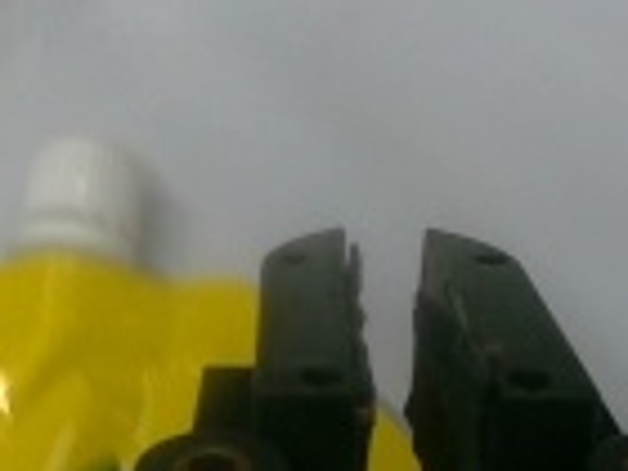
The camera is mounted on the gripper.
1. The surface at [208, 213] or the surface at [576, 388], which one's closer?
The surface at [576, 388].
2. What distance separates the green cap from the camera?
Not visible.
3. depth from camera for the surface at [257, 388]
~0.078 metres.
